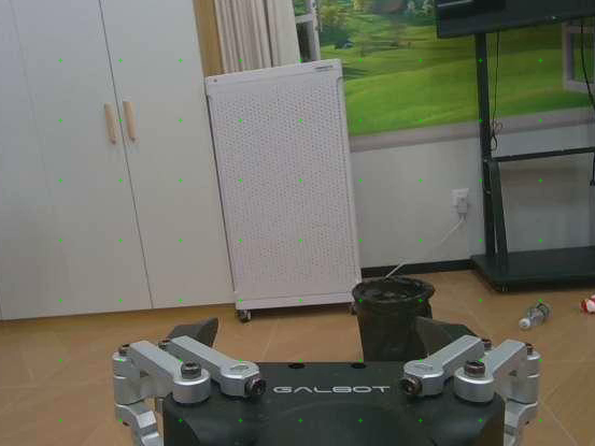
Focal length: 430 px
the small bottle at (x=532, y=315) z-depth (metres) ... 1.46
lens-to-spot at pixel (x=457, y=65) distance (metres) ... 2.06
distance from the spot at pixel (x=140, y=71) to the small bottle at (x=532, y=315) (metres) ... 1.78
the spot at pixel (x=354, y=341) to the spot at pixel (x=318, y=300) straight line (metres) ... 0.31
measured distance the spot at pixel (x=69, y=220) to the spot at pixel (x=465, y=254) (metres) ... 1.95
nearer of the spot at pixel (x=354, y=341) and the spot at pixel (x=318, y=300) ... spot at pixel (x=354, y=341)
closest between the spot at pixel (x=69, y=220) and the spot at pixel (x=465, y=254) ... spot at pixel (x=69, y=220)
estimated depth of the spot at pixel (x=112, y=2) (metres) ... 1.72
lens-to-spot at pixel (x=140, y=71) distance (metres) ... 1.75
